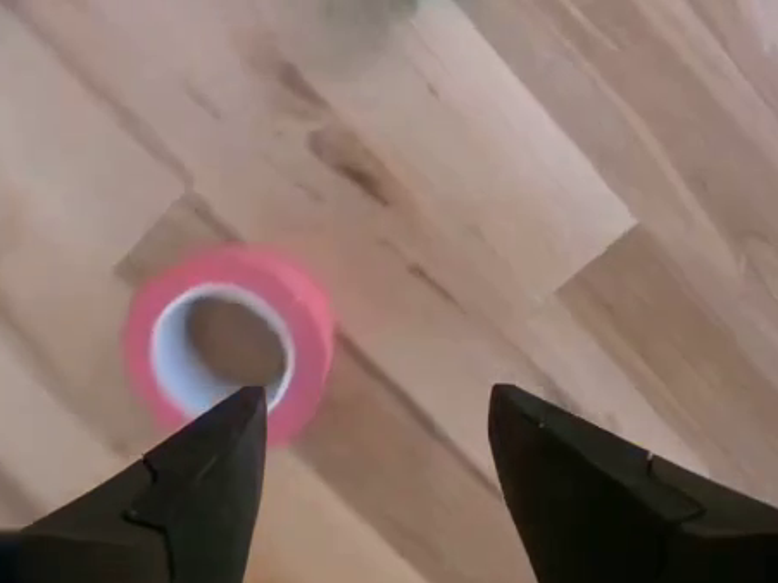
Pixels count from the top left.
Compute the distance along the gripper's forward axis from the finger tips to the pink tape at [226, 347]. around 7.3cm
Looking at this frame, should the TCP go left to align with the pink tape at [226, 347]? Return a boolean. true
